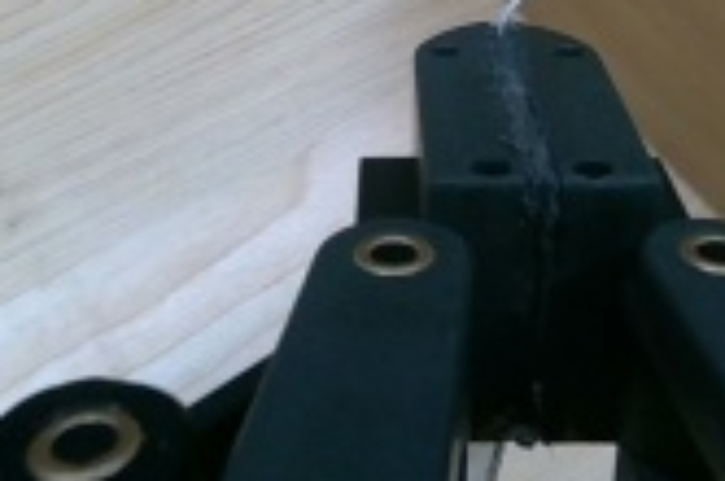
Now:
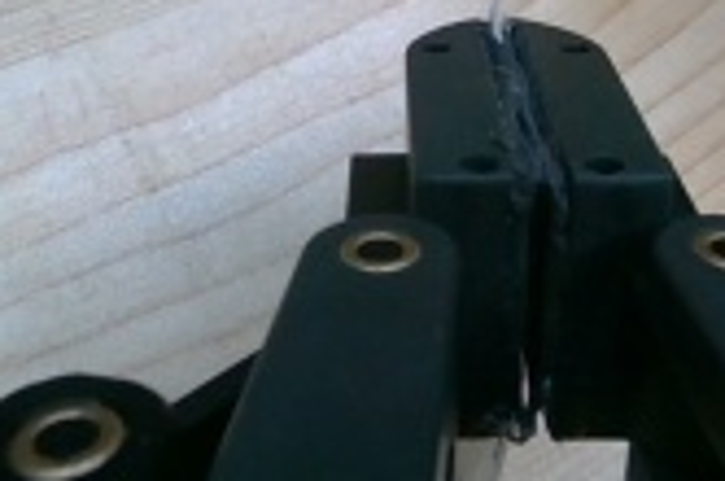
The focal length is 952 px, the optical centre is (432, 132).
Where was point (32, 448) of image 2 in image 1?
on the gripper
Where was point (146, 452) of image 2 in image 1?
on the gripper
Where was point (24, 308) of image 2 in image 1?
hidden
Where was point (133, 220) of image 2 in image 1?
hidden
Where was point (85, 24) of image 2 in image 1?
[65, 258]
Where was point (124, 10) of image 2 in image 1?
[93, 243]
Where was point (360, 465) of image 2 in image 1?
on the gripper
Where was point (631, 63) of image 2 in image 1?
hidden
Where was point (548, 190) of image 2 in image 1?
on the gripper
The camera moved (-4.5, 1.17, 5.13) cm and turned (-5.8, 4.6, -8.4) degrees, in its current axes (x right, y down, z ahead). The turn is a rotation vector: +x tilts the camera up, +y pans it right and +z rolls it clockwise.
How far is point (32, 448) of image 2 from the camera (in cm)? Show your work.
Match in image 1: it moves with the camera, so can't triangulate
Depth by eye ~ 5.9 cm
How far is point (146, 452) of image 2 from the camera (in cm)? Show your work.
Match in image 1: it moves with the camera, so can't triangulate
Depth by eye ~ 5.8 cm
